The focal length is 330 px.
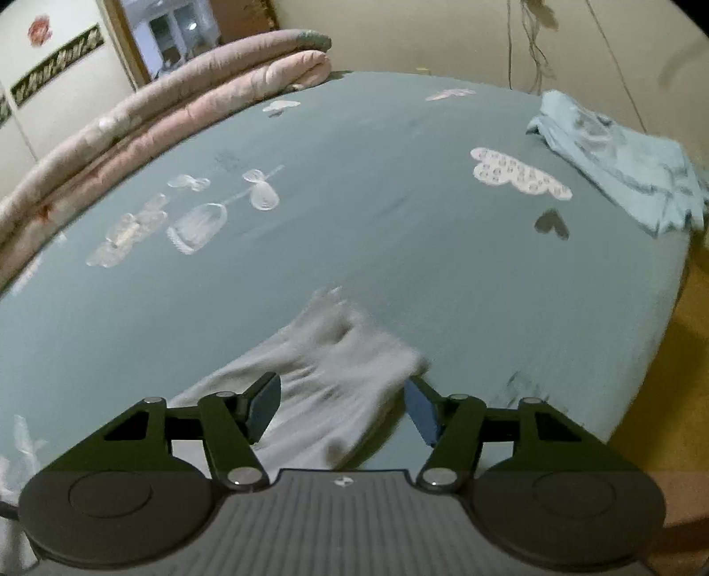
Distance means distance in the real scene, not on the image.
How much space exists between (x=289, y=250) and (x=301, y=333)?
9.3 centimetres

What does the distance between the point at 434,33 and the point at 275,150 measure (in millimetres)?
1097

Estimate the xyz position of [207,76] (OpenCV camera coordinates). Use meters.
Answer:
(-0.361, -0.608, 0.665)

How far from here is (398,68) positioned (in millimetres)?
1206

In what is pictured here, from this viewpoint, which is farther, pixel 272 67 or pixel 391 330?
pixel 272 67

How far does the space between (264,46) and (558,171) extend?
0.83m

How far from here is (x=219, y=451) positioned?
6.8 centimetres

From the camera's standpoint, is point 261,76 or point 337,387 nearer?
point 337,387

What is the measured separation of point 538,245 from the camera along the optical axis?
23.5 cm

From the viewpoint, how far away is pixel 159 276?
31.5 cm

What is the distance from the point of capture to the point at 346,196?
0.32m

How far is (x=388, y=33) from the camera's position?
3.588 ft

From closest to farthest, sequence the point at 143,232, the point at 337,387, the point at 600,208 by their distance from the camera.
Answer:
the point at 337,387 < the point at 600,208 < the point at 143,232

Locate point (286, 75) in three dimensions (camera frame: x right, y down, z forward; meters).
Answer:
(-0.155, -0.631, 0.736)

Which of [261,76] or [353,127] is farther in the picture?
[261,76]

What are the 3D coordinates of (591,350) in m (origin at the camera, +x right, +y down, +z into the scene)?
(0.163, 0.030, 0.170)

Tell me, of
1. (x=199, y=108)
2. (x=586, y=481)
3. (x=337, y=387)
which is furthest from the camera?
(x=199, y=108)

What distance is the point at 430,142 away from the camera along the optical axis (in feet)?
1.21

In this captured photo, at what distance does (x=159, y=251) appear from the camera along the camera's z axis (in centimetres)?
34.8

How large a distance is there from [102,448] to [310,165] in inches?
15.53

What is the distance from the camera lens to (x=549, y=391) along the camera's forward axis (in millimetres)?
164

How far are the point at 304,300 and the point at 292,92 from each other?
78.0 centimetres

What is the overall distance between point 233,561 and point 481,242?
26.5cm
